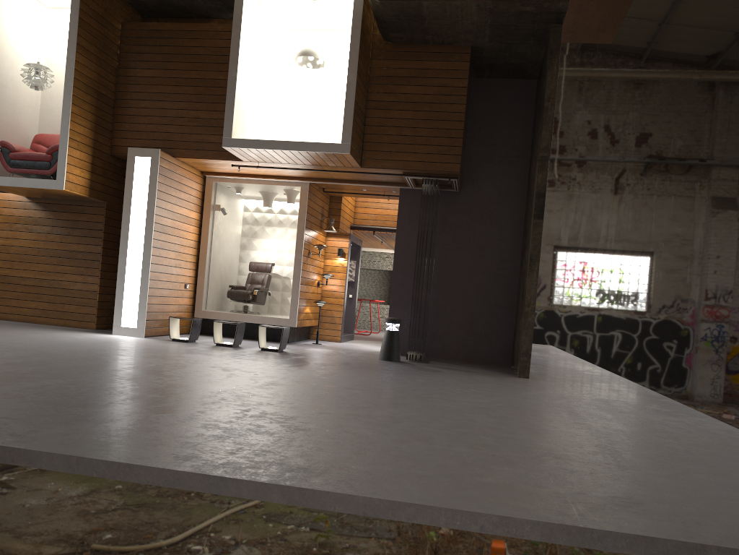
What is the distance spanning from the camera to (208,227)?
1212cm

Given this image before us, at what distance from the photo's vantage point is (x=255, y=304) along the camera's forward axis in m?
13.7

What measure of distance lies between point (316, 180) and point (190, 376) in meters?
6.06

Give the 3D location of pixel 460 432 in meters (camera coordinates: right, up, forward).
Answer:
(0.67, -0.92, 4.76)

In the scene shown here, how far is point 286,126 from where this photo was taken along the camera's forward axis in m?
11.4

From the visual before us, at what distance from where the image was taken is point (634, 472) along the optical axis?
13.0ft

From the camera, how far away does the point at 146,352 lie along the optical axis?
27.3 ft

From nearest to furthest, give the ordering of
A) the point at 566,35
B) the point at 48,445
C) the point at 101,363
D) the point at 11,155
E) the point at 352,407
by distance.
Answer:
the point at 48,445 → the point at 352,407 → the point at 101,363 → the point at 11,155 → the point at 566,35

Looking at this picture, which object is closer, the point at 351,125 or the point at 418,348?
the point at 351,125

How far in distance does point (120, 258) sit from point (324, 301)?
3799 millimetres

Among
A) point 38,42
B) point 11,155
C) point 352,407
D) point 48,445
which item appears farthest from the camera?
point 38,42

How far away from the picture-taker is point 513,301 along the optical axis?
11.3 m

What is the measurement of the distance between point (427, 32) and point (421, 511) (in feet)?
28.0

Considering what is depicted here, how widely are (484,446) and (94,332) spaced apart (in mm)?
8215

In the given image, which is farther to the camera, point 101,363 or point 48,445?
point 101,363

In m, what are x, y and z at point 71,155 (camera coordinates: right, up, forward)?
(-4.70, 2.42, 10.06)

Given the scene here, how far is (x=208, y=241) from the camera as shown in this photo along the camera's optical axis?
1213 centimetres

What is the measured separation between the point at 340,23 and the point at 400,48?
1.44m

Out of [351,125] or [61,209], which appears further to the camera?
[61,209]

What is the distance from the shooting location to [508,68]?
35.7 feet

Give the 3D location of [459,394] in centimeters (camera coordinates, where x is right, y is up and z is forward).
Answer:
(97, -92, 693)

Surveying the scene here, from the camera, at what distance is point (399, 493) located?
309 centimetres

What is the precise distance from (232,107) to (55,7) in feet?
14.5
